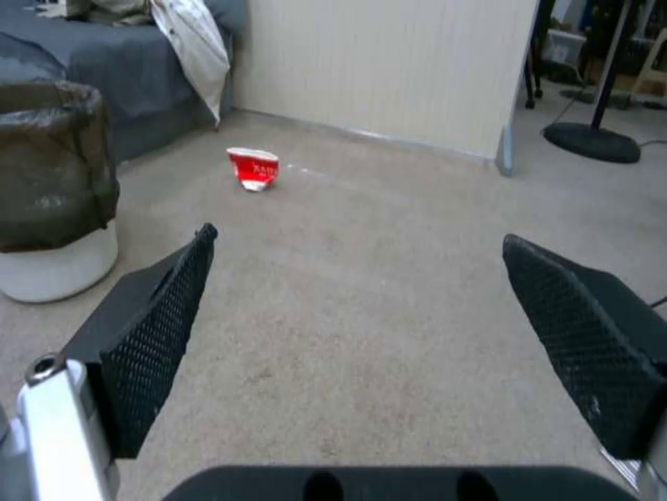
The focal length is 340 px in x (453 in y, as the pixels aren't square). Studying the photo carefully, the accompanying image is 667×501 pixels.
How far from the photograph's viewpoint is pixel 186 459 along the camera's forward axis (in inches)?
16.49

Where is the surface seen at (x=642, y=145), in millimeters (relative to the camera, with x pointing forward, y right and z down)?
(1733, 1586, -413)

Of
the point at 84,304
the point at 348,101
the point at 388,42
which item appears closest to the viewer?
the point at 84,304

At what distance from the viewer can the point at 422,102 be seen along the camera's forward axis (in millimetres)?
1374

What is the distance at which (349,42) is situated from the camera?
137.7 centimetres

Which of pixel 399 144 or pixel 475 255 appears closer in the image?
pixel 475 255

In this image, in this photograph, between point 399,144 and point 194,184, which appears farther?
point 399,144

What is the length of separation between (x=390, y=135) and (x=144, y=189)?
3.122 ft

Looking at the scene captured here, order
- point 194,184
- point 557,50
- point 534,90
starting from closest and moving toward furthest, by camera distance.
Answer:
point 194,184
point 534,90
point 557,50

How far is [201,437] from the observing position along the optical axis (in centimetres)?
44.2

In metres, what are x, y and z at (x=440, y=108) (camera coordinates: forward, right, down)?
(1.360, 0.424, -0.433)

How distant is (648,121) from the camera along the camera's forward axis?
7.105 feet

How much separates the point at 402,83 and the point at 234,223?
865 millimetres

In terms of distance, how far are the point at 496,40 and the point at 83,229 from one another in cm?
133.1

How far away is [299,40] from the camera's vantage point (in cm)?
143.3

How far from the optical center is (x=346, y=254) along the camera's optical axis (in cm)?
79.2

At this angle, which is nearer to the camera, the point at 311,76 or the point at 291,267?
the point at 291,267

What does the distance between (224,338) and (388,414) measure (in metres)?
0.28

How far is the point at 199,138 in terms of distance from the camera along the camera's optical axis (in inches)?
51.18

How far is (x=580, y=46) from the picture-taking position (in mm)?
3101

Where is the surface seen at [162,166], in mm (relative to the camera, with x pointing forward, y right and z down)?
(1099, -556, -208)

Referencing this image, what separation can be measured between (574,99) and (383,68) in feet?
6.62

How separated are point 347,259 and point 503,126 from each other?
2.994 feet
